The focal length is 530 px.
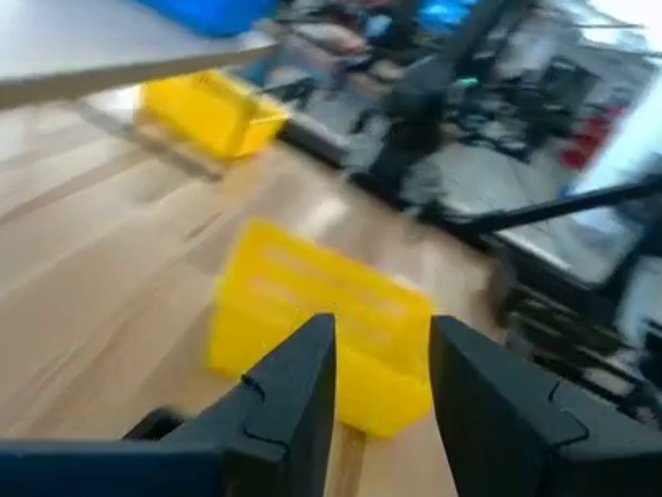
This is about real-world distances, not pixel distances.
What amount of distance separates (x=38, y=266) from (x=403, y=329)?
10.03 inches

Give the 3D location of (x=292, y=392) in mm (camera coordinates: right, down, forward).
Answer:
(-5, 19, 70)

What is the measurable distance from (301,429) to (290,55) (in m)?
1.991

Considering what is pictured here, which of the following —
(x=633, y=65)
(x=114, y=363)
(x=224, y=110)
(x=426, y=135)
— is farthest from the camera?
(x=633, y=65)

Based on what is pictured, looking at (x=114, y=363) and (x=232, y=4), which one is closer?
(x=114, y=363)

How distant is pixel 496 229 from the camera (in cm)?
77.0

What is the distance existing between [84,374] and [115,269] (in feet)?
0.324

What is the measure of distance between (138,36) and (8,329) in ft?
0.569

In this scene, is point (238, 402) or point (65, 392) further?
point (65, 392)

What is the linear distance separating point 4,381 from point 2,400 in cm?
1.2

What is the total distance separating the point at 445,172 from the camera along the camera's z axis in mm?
762

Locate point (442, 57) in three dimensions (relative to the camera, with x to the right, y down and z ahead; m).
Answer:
(0.145, -0.247, 0.674)

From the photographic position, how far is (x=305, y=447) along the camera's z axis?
6.4 centimetres

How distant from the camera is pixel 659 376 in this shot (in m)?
0.786

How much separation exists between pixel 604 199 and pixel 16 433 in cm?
72.6

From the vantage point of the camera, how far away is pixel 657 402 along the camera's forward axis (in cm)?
48.1

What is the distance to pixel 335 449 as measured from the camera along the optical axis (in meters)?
0.314

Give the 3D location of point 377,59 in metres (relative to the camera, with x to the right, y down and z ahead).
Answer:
(0.182, -0.733, 2.023)

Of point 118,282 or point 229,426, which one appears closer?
point 229,426

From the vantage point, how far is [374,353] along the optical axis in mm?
412

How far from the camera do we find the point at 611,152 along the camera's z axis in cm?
309.7

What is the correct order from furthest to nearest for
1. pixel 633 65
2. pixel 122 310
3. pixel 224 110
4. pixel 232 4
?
pixel 633 65
pixel 224 110
pixel 232 4
pixel 122 310

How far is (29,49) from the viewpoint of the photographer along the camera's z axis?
208 millimetres
